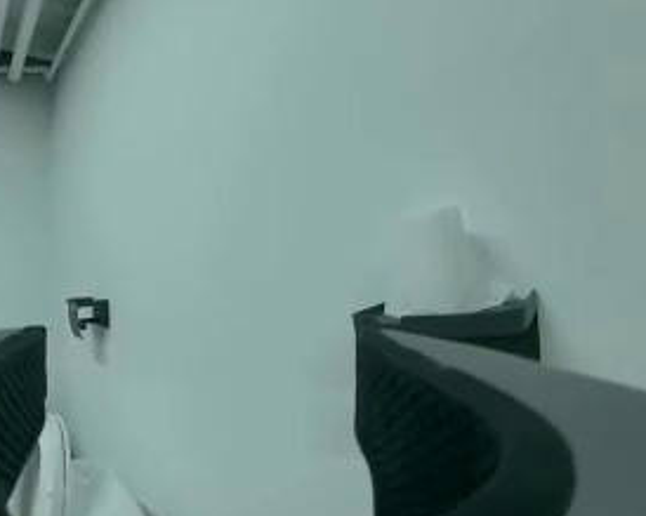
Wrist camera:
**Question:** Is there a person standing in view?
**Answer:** No, nobody is visible.

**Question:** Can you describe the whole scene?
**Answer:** A plain, pale wall fills most of the view, with a small dark fixture mounted on it toward the left. Dark, textured gripper jaws reach in from both sides, and the right one is in front of a dark holder with white paper-like material sticking up. Something white and rounded is at the lower left, and pale bars are visible at the upper left.

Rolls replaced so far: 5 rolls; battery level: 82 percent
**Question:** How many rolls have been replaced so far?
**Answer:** 5 rolls

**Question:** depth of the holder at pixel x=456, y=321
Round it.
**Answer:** 34 cm

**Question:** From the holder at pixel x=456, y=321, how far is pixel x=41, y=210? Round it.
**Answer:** 232 cm

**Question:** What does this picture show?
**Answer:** A gripper's dark jaws are in front of a pale wall, with white tissue-like material sticking up from a dark holder behind one of them.

